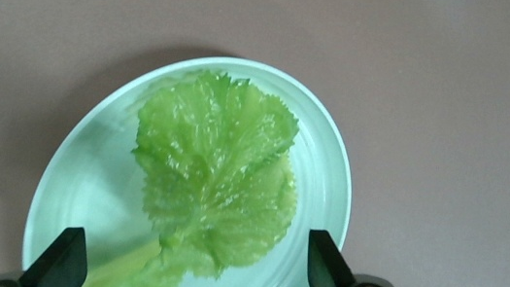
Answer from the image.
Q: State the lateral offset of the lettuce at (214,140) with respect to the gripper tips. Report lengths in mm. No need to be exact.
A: I'd say 6mm right.
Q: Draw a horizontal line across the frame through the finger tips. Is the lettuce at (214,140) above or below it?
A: In the frame, the lettuce at (214,140) is above the finger tips.
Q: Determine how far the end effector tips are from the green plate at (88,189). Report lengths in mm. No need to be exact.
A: 71mm, roughly.
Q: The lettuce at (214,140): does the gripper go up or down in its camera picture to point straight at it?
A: Up in the wrist-cam view.
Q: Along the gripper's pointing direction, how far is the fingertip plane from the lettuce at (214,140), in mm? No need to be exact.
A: Looks like 56mm.
